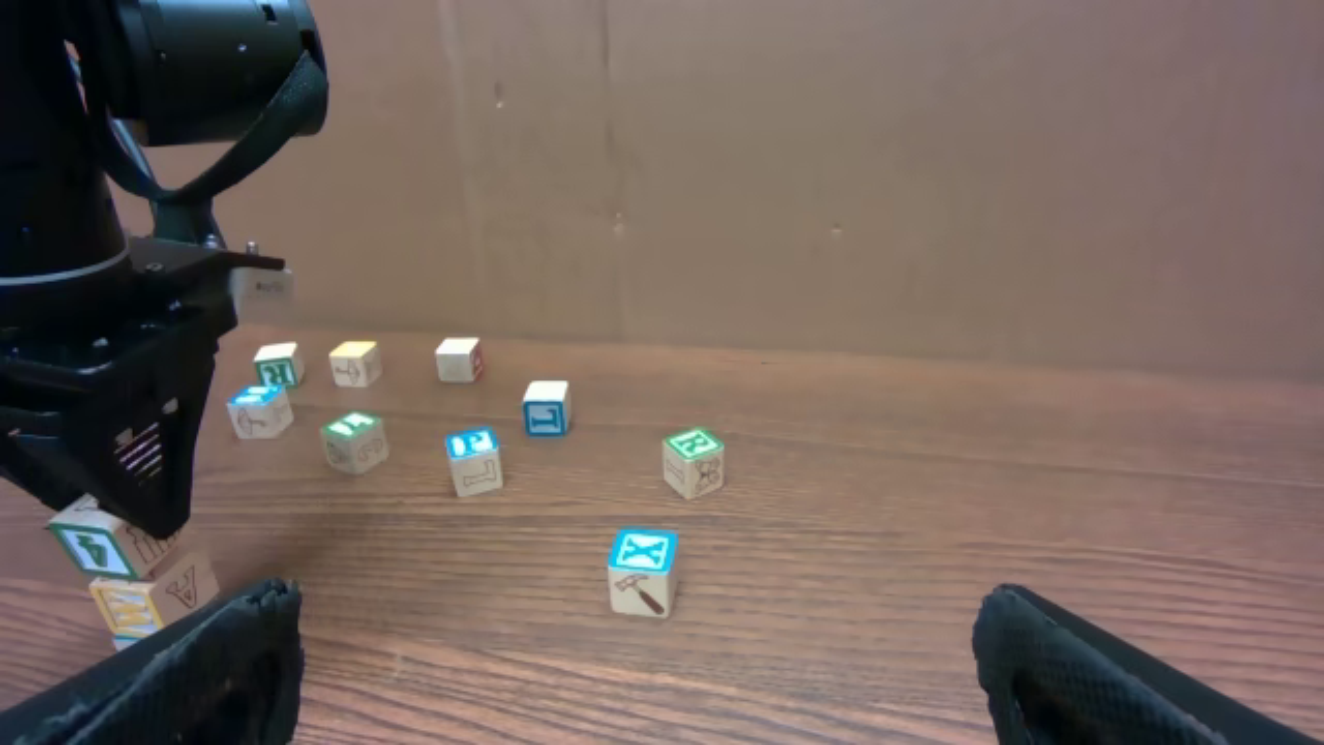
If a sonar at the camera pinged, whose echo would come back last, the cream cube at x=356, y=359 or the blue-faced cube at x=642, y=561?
The cream cube
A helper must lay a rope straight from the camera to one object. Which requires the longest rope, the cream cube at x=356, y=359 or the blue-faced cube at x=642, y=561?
The cream cube
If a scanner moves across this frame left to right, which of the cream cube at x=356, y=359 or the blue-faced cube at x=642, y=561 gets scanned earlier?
The cream cube
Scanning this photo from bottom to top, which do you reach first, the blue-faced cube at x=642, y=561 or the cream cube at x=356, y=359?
The blue-faced cube
